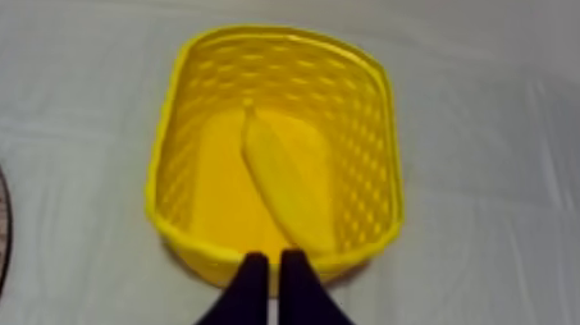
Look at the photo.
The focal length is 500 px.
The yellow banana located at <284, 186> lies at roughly 456 mm from the camera.
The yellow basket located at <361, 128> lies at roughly 441 mm from the camera.
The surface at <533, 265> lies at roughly 454 mm from the camera.
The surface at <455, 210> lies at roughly 475 mm from the camera.
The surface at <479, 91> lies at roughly 572 mm from the camera.
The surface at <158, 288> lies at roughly 387 mm from the camera.
